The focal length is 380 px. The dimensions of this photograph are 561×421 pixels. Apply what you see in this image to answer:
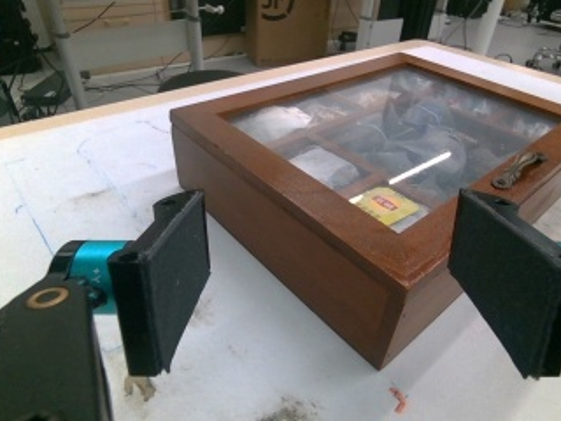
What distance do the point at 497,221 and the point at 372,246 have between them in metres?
0.076

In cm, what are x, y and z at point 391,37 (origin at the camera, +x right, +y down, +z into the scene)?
(67.3, -104.4, 225.6)

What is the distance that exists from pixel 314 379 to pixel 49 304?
134 mm

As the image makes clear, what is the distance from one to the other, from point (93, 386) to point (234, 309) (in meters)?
0.155

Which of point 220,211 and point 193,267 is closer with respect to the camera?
point 193,267

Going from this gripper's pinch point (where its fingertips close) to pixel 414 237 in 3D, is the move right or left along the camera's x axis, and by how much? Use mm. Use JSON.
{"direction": "right", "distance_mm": 44}

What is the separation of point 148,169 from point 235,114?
91 mm

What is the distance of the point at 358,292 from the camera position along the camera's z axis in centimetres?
16.4

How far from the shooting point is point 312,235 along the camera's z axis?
17.5 cm

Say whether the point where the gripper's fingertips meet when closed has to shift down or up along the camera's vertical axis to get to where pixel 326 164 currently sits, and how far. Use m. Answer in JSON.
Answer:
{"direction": "up", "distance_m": 0.034}

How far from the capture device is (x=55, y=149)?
0.327 metres

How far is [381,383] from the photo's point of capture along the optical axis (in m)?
0.170

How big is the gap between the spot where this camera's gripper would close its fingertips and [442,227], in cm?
8.4

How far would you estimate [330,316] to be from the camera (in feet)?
0.621

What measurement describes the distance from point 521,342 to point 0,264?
0.827 ft

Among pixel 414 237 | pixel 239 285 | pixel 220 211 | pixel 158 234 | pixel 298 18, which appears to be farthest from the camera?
pixel 298 18

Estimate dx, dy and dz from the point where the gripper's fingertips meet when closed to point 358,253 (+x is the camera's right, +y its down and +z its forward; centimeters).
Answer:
(1.7, 1.2, 4.4)

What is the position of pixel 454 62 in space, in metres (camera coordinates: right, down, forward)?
(0.285, -0.242, 0.606)

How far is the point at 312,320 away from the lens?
0.197 metres

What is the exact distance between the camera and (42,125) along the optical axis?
0.364 meters

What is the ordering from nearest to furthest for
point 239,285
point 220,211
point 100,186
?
point 239,285 → point 220,211 → point 100,186

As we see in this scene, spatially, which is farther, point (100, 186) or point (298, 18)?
point (298, 18)

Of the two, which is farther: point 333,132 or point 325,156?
point 333,132

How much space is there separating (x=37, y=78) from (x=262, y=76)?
7.573 ft

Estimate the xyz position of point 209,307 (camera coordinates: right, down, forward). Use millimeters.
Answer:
(-37, 52, 202)

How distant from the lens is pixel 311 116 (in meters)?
0.272

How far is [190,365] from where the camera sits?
0.575 ft
